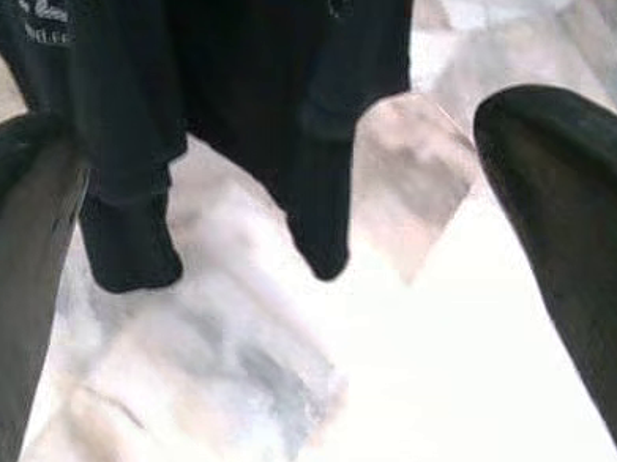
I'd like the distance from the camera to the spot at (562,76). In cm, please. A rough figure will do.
~111 centimetres

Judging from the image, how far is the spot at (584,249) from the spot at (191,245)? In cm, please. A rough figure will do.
~88 centimetres

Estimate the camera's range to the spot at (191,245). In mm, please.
~935 millimetres

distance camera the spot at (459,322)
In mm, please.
~861 millimetres

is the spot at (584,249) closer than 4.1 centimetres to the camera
no

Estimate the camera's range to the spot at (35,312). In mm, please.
~78 millimetres

